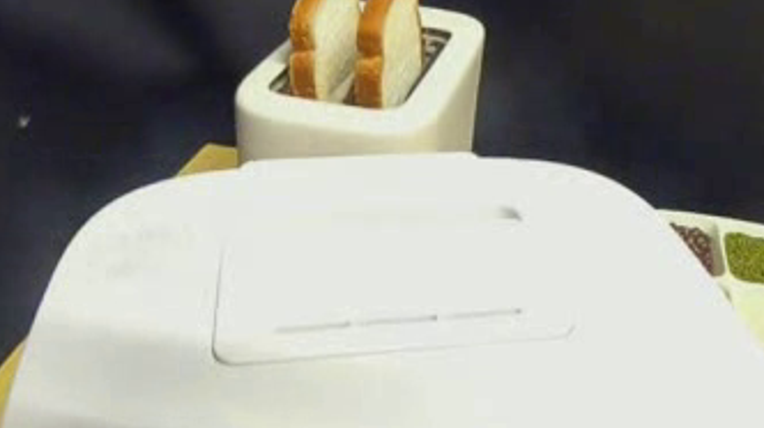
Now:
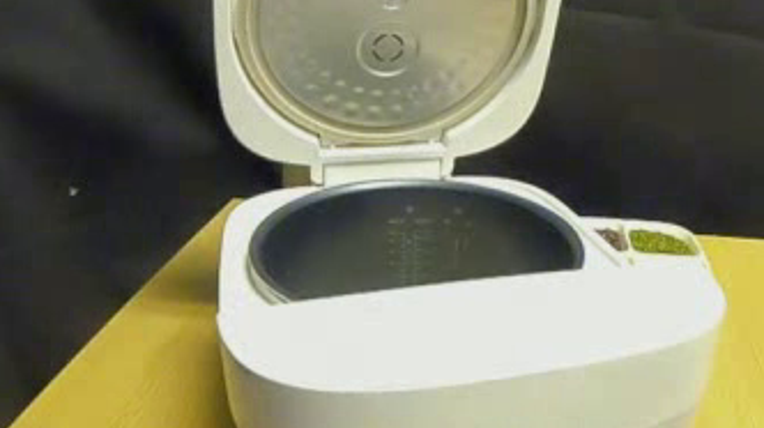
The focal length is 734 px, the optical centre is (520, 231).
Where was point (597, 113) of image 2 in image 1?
[701, 65]
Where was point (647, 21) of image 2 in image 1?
out of view
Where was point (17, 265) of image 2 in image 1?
out of view
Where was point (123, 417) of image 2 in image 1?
out of view
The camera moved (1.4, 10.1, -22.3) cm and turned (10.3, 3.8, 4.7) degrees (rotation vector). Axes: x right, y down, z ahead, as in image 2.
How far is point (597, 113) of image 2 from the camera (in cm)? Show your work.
Same point in image 1: (701, 65)
Lens distortion: too large to triangulate
Depth by eye ~ 85.1 cm
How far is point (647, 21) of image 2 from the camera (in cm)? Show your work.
Same point in image 1: out of view, so can't triangulate
Depth by eye ~ 80.9 cm
